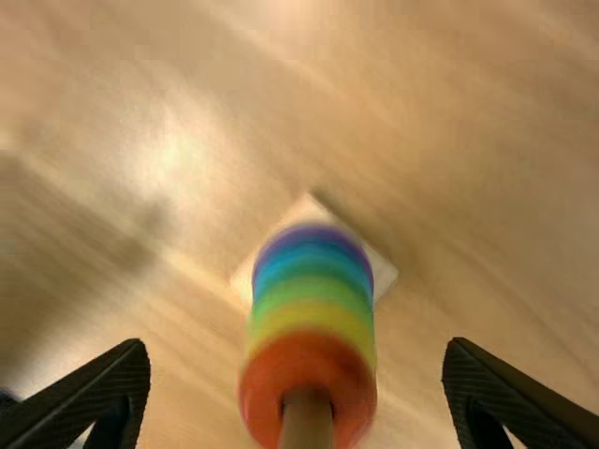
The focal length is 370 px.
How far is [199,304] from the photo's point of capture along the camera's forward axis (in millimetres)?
275

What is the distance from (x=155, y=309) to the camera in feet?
0.912

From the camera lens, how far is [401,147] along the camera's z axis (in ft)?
0.810

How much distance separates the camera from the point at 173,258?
0.888 ft

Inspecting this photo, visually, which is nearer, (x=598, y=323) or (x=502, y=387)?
(x=502, y=387)

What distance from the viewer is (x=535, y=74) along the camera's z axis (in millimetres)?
233

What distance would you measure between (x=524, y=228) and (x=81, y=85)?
32.7 cm

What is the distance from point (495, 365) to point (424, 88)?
0.210 metres

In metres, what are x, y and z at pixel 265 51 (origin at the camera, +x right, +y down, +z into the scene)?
(-0.019, -0.117, 0.243)

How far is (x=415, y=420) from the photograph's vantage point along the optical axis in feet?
0.914

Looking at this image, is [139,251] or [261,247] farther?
[139,251]

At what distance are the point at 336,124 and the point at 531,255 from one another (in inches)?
6.47

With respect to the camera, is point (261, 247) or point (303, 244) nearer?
point (303, 244)

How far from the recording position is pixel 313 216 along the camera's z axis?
0.781ft

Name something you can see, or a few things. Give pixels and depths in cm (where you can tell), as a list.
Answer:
- wooden peg [307, 425]: 9.2 cm
- orange ring [309, 361]
- purple ring [313, 231]
- yellow ring [311, 317]

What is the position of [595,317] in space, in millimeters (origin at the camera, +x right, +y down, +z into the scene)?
(215, 65, 256)

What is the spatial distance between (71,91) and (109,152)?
0.050 metres

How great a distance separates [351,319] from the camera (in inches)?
5.18
